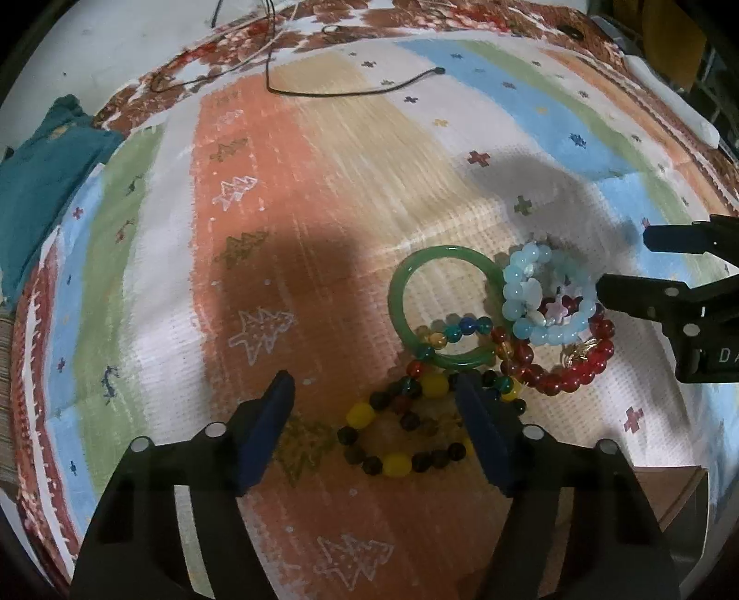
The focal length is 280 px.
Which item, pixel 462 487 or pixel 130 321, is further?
pixel 130 321

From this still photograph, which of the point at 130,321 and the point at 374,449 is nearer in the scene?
the point at 374,449

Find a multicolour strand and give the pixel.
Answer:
(457,330)

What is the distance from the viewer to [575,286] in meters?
0.15

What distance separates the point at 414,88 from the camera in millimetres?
243

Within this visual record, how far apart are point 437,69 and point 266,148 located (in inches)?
9.37

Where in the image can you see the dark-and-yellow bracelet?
(393, 434)

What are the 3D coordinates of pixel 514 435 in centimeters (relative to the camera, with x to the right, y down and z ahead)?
(4.1, 3.8, 6.9)

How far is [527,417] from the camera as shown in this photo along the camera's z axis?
12.8 cm

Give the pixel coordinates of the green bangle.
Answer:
[444,309]

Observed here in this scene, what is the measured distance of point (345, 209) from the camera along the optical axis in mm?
182

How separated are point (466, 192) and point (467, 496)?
0.622 feet

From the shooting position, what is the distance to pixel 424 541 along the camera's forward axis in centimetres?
10.5

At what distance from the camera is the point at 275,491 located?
0.383ft

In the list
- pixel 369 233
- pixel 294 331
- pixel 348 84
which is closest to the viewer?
pixel 294 331

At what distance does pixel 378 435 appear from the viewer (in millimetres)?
130

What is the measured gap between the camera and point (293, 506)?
11.4 centimetres

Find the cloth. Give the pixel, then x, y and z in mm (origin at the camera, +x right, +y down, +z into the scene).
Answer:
(324, 185), at (-37, -87, 192)

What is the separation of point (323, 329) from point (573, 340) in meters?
0.14

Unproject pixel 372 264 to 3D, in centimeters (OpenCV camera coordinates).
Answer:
(-0.1, -2.4, 16.6)

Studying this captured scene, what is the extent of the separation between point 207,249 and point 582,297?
10.05 inches
